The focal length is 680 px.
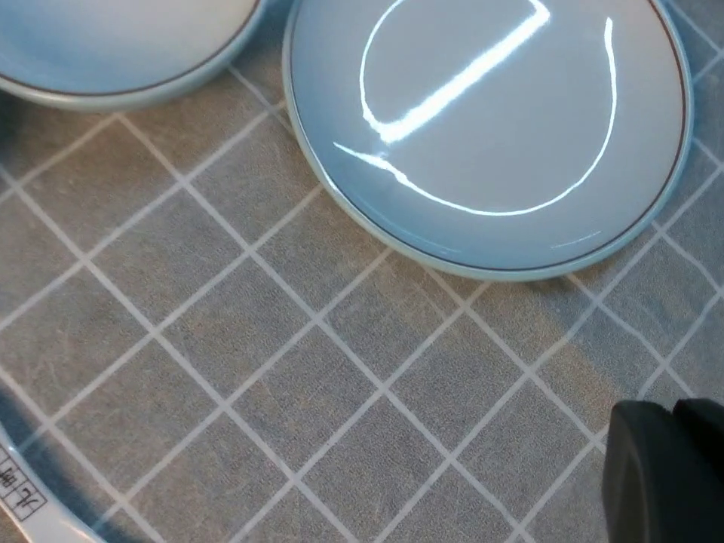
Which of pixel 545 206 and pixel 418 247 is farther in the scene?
pixel 545 206

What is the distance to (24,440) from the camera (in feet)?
0.827

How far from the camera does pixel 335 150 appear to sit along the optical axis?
0.279 meters

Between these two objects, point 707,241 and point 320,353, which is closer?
point 320,353

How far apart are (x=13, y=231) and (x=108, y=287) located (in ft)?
0.136

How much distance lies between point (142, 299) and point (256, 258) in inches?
1.81

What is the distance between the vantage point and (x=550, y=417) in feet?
0.916

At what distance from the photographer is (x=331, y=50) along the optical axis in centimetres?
29.1

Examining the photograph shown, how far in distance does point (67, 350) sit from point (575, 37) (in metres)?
0.259

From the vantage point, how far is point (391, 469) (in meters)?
0.266

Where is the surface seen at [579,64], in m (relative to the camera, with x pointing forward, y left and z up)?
(0.316, -0.102, 0.097)

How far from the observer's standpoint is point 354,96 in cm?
29.2

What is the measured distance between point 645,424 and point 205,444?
0.192m

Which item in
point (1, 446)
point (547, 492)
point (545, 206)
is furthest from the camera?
point (545, 206)

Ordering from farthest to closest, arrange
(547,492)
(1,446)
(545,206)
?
1. (545,206)
2. (547,492)
3. (1,446)

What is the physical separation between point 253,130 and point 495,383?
147 millimetres

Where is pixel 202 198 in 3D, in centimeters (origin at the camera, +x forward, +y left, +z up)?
(28.3, 6.5, 3.0)

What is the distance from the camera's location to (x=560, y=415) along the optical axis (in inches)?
11.03

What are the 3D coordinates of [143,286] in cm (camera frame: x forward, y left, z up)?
(27.1, 8.5, -0.6)

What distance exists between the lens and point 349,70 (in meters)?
0.294

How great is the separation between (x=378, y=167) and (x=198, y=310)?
9.4cm

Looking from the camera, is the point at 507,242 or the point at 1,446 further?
the point at 507,242

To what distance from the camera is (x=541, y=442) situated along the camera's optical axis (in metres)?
0.277
